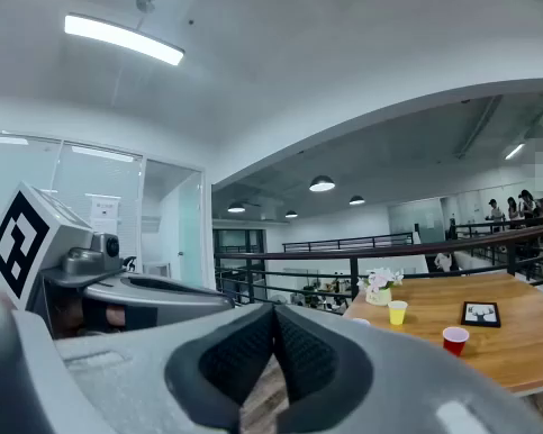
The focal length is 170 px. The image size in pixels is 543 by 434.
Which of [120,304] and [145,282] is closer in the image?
[120,304]

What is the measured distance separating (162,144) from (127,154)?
1.793 ft

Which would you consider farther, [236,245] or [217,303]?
[236,245]

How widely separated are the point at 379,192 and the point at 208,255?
5.853 meters

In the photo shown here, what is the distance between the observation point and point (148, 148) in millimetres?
2059

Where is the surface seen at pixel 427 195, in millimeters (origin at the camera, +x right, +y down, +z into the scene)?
(5242, -765, 4518)

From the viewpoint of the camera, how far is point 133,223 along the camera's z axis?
1.826 metres

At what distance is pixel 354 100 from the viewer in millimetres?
1387

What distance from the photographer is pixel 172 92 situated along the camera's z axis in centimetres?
208.8

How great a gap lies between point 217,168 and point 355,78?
7.833 feet

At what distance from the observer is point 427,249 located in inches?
38.64

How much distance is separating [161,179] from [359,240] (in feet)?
21.599

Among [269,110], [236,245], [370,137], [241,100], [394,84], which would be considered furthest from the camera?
[236,245]

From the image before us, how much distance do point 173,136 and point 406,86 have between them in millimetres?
3055

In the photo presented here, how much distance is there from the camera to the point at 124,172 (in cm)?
181.5

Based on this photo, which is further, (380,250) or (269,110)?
(269,110)

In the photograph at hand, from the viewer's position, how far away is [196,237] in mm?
2665

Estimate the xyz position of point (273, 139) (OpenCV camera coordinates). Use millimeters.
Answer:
(29, -967, 2033)

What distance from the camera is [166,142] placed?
2.268 meters

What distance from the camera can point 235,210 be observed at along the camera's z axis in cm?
521.5

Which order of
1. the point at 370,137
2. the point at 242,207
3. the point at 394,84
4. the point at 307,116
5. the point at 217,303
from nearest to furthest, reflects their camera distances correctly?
the point at 217,303 → the point at 394,84 → the point at 307,116 → the point at 370,137 → the point at 242,207

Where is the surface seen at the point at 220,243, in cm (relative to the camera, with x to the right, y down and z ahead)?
(-192.2, 100.1, 626.3)

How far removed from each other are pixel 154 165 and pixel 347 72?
110.11 inches
